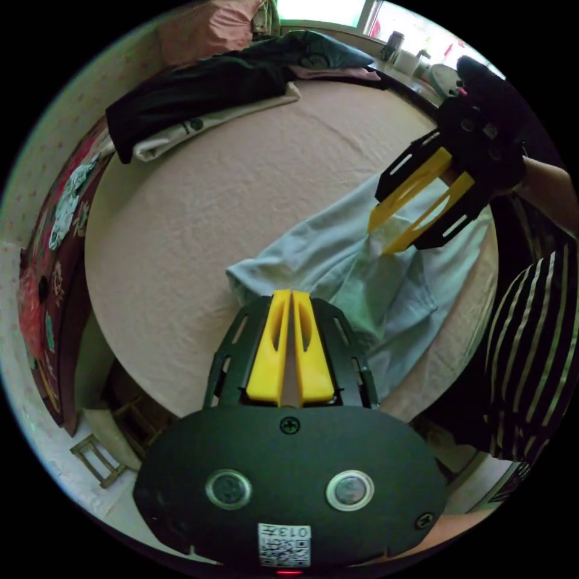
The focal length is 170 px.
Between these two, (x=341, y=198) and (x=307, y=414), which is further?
(x=341, y=198)

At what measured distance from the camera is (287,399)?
0.171m

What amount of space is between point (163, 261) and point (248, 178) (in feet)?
0.492

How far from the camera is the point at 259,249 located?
0.177 meters

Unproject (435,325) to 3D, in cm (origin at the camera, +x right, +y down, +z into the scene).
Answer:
(19.5, 4.3, 18.0)

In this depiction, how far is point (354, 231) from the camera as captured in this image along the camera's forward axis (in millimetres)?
184

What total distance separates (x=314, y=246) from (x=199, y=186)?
0.175 meters

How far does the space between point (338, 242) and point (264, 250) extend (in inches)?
3.22

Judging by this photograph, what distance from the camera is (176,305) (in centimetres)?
16.9

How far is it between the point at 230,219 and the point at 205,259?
2.13 inches

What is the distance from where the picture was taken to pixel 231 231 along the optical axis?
0.177m

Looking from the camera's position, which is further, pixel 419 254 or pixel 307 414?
pixel 419 254

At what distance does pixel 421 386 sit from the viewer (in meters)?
0.182

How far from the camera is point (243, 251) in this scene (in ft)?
0.579

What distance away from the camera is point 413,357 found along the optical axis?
174 mm

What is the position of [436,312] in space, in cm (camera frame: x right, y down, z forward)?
(19.9, 2.5, 18.3)

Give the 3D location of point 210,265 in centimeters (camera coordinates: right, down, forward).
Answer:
(-9.2, -3.2, 17.4)

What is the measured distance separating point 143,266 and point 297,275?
0.667 ft

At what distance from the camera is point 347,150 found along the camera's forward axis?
0.194 meters

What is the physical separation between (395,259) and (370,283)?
0.149ft
